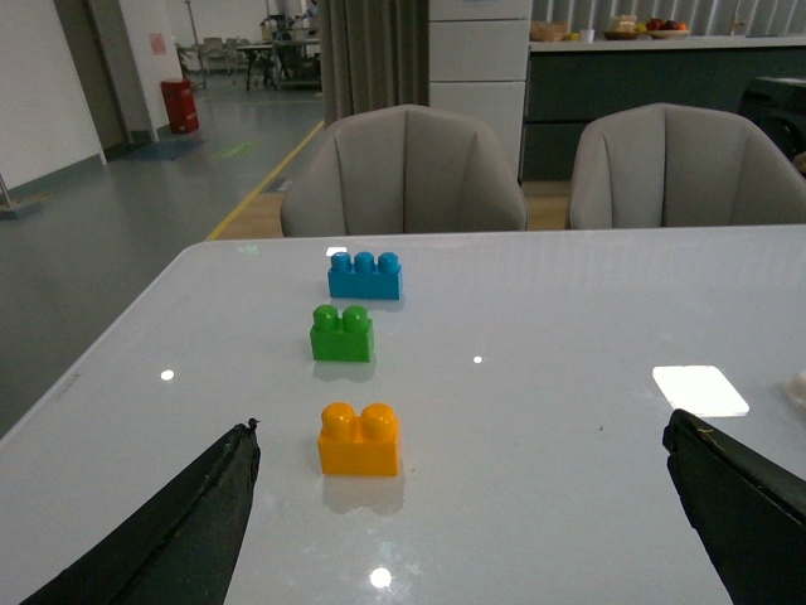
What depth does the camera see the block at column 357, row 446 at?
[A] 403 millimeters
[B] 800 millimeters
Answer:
[A]
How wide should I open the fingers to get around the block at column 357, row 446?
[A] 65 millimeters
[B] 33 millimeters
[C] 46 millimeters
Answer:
[A]
